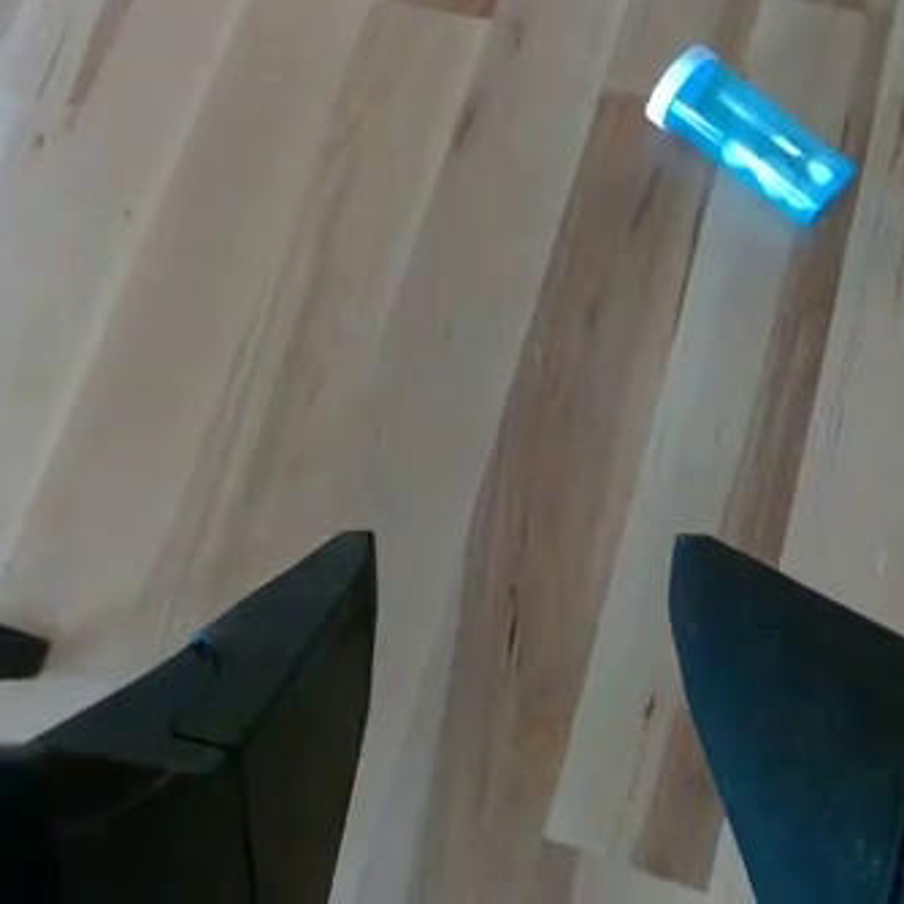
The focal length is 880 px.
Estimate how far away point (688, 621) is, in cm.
10.0
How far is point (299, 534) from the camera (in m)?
0.265
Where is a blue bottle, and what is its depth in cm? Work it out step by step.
Pixel: (751, 136)
Edges: (665, 74), (836, 202)
Apparent size = √((836 − 665)² + (202 − 74)²) = 214 px
Real size ≈ 6.5 cm
Depth = focal length × real size / apparent size = 880 × 6.5 / 214 = 26.7 cm
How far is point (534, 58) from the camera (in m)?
0.302
